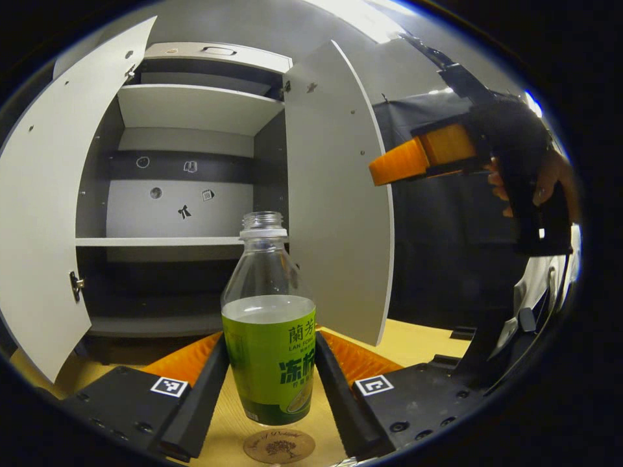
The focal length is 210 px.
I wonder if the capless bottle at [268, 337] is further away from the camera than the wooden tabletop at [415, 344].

nope

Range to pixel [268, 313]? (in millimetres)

I'd say 100 millimetres.

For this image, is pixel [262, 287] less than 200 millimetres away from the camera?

yep

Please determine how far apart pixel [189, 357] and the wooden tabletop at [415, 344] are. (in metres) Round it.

Approximately 0.62 metres.

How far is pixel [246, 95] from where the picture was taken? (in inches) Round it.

17 inches.

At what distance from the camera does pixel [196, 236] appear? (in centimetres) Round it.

I'd estimate 59 centimetres.

